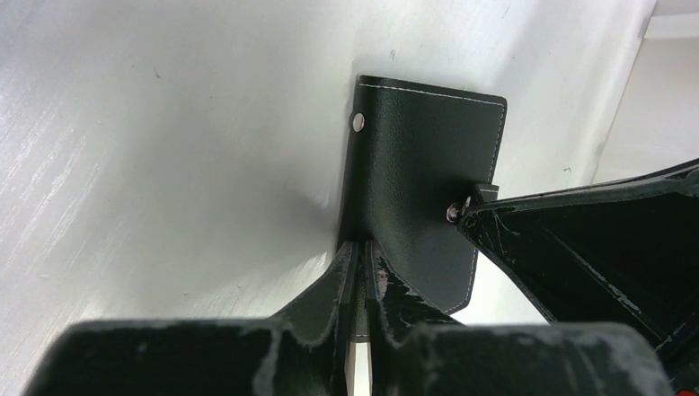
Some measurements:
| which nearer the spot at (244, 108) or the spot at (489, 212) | spot at (244, 108) |
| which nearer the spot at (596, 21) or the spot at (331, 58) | spot at (331, 58) |
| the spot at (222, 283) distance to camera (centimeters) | 13.5 |
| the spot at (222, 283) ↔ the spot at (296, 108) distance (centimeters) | 6.5 |
